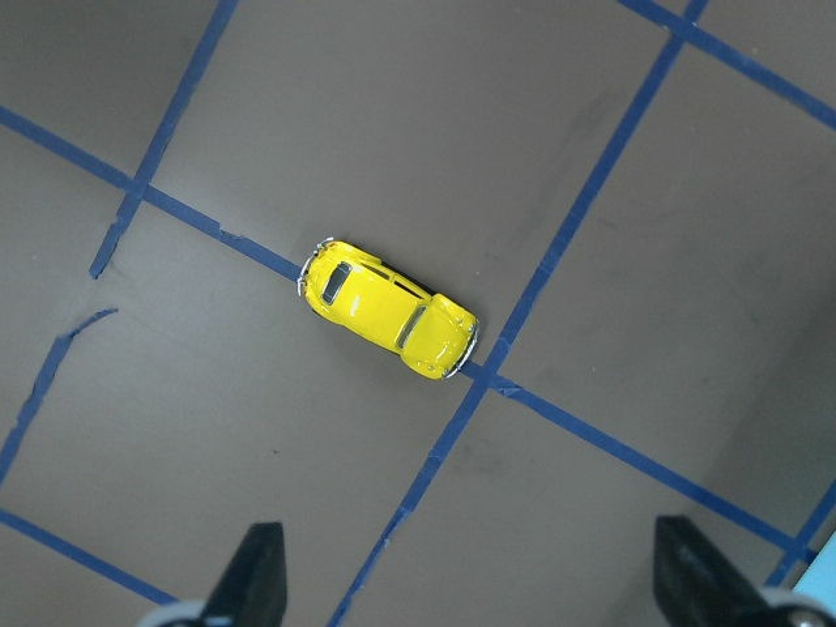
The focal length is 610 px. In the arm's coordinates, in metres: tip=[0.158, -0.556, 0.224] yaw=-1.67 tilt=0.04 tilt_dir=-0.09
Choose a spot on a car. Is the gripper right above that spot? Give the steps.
Car: pixel (344, 281)
Where the gripper would land: (440, 379)
Error right in the image ≈ -0.056 m
Error up in the image ≈ 0.065 m
Image right, in the arm's axes = (cos(yaw), sin(yaw)) = (cos(-1.67), sin(-1.67)) = (-0.099, -0.995)
Image up, in the arm's axes = (-sin(yaw), cos(yaw)) = (0.995, -0.099)
Move = error right × image right + error up × image up = -0.056 × (-0.099, -0.995) + 0.065 × (0.995, -0.099) = (0.070, 0.049) m
Goal = tip + move = (0.158, -0.556) + (0.070, 0.049) = (0.228, -0.507) m
Distance to move = √(0.070² + 0.049²) = 0.085 m
Lined up (within 0.02 m)? 0.085 ≥ 0.02, so no
